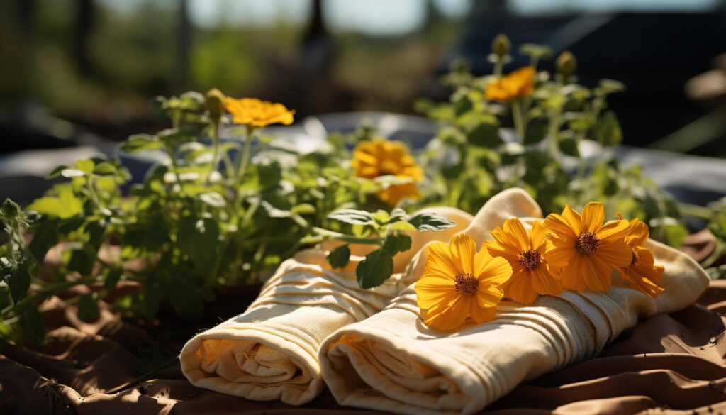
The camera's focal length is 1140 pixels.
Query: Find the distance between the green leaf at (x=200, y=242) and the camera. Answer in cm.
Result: The green leaf at (x=200, y=242) lies at roughly 85.7 centimeters from the camera.
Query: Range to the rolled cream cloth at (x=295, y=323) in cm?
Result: Along the camera's viewing axis, the rolled cream cloth at (x=295, y=323) is 75.4 centimeters out.
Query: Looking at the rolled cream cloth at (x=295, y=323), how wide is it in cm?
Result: The width across the rolled cream cloth at (x=295, y=323) works out to 7.8 centimeters.
